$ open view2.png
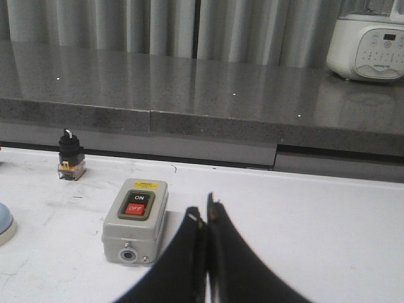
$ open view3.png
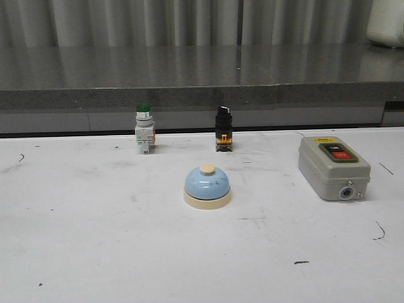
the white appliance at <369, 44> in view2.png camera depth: 31.4 inches
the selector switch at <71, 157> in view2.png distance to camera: 18.4 inches
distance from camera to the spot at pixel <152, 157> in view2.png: 22.5 inches
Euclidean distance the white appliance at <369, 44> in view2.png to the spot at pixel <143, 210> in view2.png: 29.4 inches
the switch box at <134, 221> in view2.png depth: 12.8 inches
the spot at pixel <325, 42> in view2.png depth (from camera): 42.0 inches
